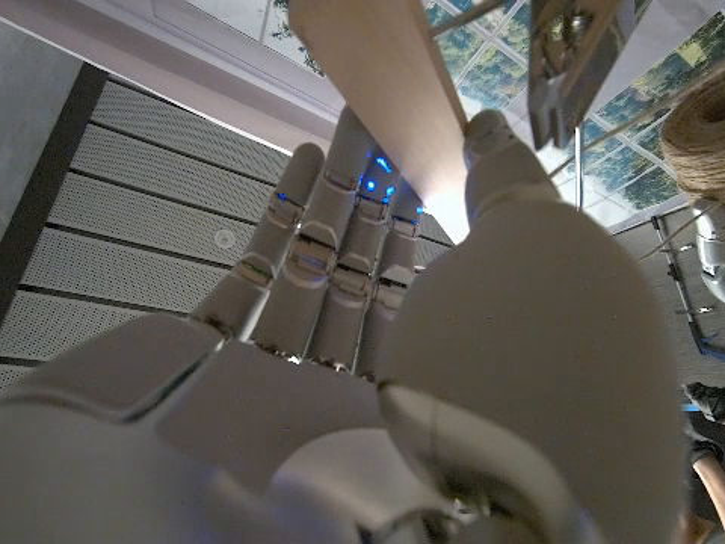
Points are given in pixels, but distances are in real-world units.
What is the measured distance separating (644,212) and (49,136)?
1.891m

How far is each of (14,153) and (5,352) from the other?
550 millimetres

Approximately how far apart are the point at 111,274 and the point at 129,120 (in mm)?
575

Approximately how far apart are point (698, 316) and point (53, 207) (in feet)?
8.872

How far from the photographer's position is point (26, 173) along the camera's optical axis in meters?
1.115

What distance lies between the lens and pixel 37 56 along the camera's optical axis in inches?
41.38

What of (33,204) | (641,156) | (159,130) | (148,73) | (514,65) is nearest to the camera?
(514,65)

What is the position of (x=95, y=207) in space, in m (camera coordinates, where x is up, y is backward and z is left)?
(0.206, -1.200, 0.932)

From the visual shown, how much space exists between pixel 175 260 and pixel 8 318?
0.471 m

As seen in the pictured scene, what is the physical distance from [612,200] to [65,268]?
164.3 centimetres

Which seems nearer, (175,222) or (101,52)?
(101,52)

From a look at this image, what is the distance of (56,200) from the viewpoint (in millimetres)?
1157

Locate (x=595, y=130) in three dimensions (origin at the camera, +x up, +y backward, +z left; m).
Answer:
(0.268, -0.692, -0.480)

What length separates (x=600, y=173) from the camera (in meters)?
0.788

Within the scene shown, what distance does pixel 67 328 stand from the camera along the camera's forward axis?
1.078 metres

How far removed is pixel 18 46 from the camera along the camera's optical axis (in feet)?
3.160

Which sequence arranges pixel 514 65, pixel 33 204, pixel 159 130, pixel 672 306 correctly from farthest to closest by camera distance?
pixel 672 306 → pixel 159 130 → pixel 33 204 → pixel 514 65

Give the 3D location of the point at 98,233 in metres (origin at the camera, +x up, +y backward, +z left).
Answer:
(0.121, -1.181, 0.910)

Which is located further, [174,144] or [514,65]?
[174,144]

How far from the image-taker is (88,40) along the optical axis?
62.9cm

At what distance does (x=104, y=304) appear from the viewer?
113.2cm

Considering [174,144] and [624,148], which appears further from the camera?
[174,144]

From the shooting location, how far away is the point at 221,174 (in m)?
1.419
